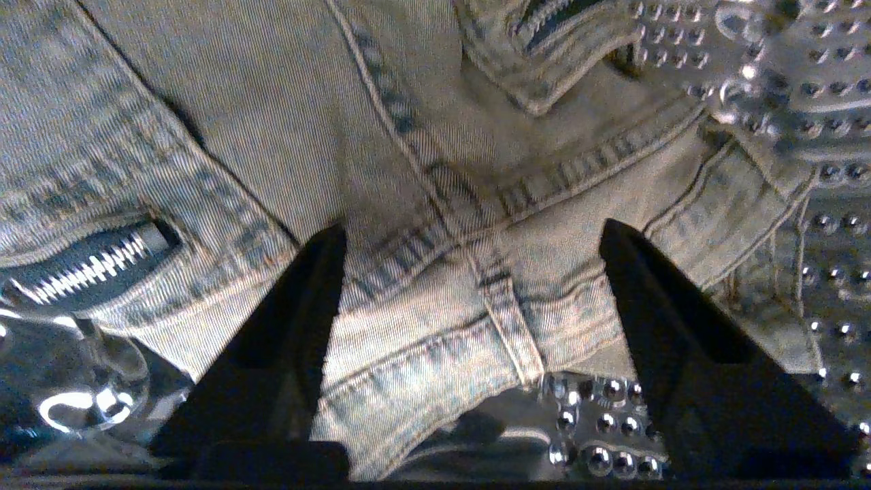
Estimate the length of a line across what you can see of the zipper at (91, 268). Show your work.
Physical span ≈ 1.7 cm
Edge pixels: (81, 240), (104, 302)
Apparent span = √((104 − 81)² + (302 − 240)²) = 66 px
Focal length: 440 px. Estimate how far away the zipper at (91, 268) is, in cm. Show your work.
Distance = focal length × physical span / apparent span = 440 × 1.7 / 66 = 11.3 cm
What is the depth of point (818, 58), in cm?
21.6
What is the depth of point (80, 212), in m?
0.110
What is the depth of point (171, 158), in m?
0.112
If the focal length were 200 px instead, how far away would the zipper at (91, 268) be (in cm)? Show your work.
Distance = focal length × physical span / apparent span = 200 × 1.7 / 66 = 5.2 cm
